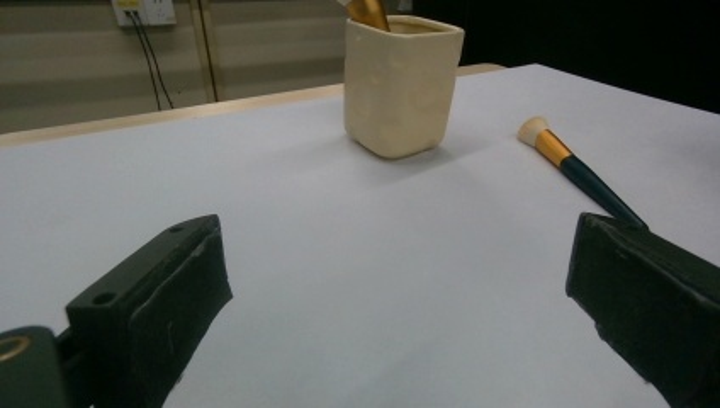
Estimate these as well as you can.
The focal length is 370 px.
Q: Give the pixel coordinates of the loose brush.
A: (573, 167)
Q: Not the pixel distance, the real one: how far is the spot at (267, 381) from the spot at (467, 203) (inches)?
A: 7.7
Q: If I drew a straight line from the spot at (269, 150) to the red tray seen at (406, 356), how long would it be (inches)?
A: Not in this picture.
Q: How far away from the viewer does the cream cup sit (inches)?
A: 11.5
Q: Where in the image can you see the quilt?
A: Not in this picture.
